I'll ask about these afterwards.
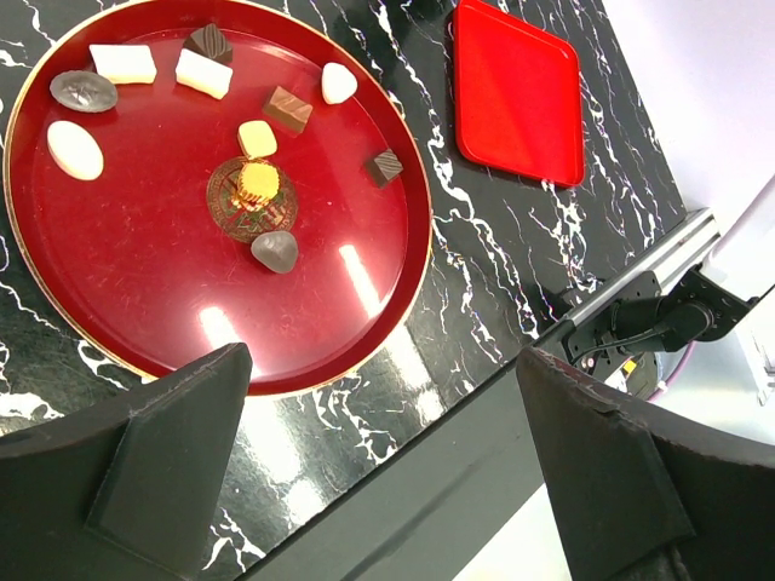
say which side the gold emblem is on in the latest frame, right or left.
left
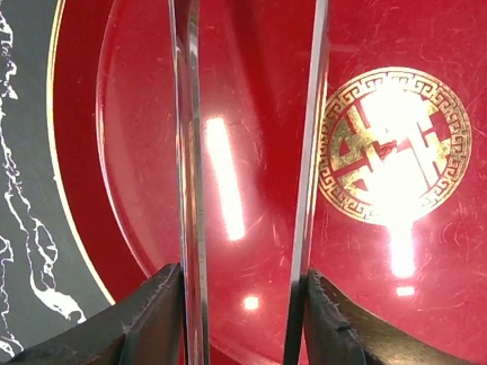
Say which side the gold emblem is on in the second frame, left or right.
right
